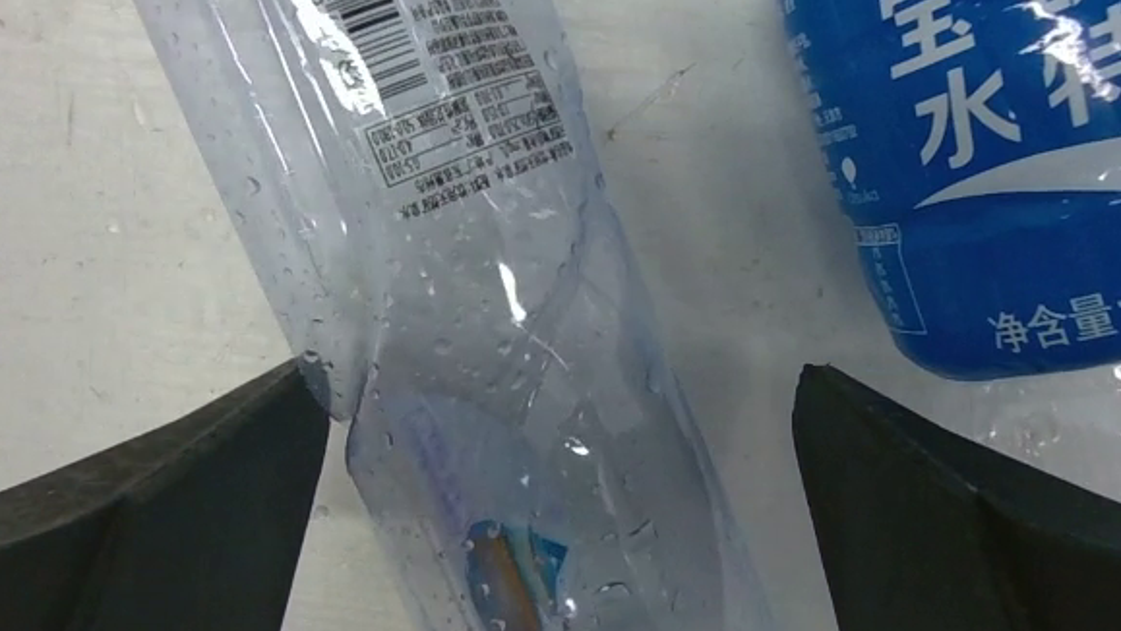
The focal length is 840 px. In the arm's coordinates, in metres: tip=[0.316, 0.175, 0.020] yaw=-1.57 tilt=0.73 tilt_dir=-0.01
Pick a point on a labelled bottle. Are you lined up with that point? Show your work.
Labelled bottle: pixel (345, 4)
Going straight down, the gripper lands at: (559, 376)
Error right in the image ~ -0.026 m
Error up in the image ~ 0.058 m
Image right, in the arm's axes = (cos(yaw), sin(yaw)) = (cos(-1.57), sin(-1.57)) = (0.001, -1.000)
Image up, in the arm's axes = (-sin(yaw), cos(yaw)) = (1.000, 0.001)
Move = error right * image right + error up * image up = -0.026 * (0.001, -1.000) + 0.058 * (1.000, 0.001) = (0.058, 0.026) m
Goal = tip + move = (0.316, 0.175) + (0.058, 0.026) = (0.374, 0.201) m
Length of the move = sqrt(0.058**2 + 0.026**2) = 0.064 m
Lined up (within 0.02 m)? 0.064 >= 0.02, so no
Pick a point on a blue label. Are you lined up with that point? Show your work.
Blue label: pixel (1081, 157)
Going straight down, the gripper lands at: (559, 376)
Error right in the image ~ 0.066 m
Error up in the image ~ 0.039 m
Image right, in the arm's axes = (cos(yaw), sin(yaw)) = (cos(-1.57), sin(-1.57)) = (0.001, -1.000)
Image up, in the arm's axes = (-sin(yaw), cos(yaw)) = (1.000, 0.001)
Move = error right * image right + error up * image up = 0.066 * (0.001, -1.000) + 0.039 * (1.000, 0.001) = (0.039, -0.066) m
Goal = tip + move = (0.316, 0.175) + (0.039, -0.066) = (0.355, 0.109) m
Length of the move = sqrt(0.039**2 + (-0.066)**2) = 0.077 m
Lined up (within 0.02 m)? 0.077 >= 0.02, so no
